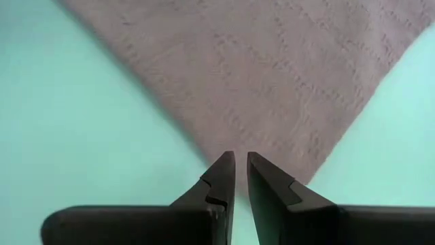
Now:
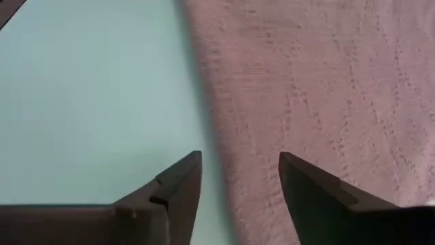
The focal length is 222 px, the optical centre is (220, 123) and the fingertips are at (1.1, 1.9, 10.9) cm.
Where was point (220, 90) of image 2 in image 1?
[151, 77]
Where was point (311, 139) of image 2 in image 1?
[256, 71]
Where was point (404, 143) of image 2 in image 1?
[347, 28]
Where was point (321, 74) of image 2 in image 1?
[239, 9]
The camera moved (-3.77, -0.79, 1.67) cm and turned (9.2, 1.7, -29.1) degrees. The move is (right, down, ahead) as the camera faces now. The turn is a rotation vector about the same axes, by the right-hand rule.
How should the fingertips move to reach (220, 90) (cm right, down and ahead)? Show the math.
Match in image 1: (151, 77)
Lens distortion: small
Corrected for the turn = (151, 77) rotated by (-9.2, -1.7, 29.1) degrees = (168, 83)
Disparity in x = 168 - 220 = -52 px
Pixels from centre = 168 - 220 = -52 px
Depth = (focal length · move right - pixels from centre · move ahead) / disparity = (222 · (-3.77) - (-52) · 1.67) / (-52) = (-836.94 - (-86.84)) / (-52) = -750.1 / (-52) = 14.4 cm
Right of the camera = (x - centre x) · depth / focal length = (220 - 220) · 14.4 / 222 = 0.0 cm
Down from the camera = (y - centre y) · depth / focal length = (90 - 123) · 14.4 / 222 = -2.1 cm
From the fingertips = (right, down, depth) - fingertips = (0.0, -2.1, 14.4) - (1.1, 1.9, 10.9) = (-1.1, -4.0, 3.5) cm
Is that point where the fingertips would close? no
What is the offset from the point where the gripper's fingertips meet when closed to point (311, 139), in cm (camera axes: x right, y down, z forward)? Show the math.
Match in image 1: (256, 71)
Lens distortion: small
Corrected for the turn = (256, 71) rotated by (-9.2, -1.7, 29.1) degrees = (260, 128)
Disparity in x = 260 - 311 = -51 px
Pixels from centre = 260 - 220 = 40 px
Depth = (focal length · move right - pixels from centre · move ahead) / disparity = (222 · (-3.77) - 40 · 1.67) / (-51) = (-836.94 - 66.8) / (-51) = -903.74 / (-51) = 17.7 cm
Right of the camera = (x - centre x) · depth / focal length = (311 - 220) · 17.7 / 222 = 7.3 cm
Down from the camera = (y - centre y) · depth / focal length = (139 - 123) · 17.7 / 222 = 1.3 cm
From the fingertips = (right, down, depth) - fingertips = (7.3, 1.3, 17.7) - (1.1, 1.9, 10.9) = (6.2, -0.6, 6.8) cm
Is that point where the fingertips would close? no
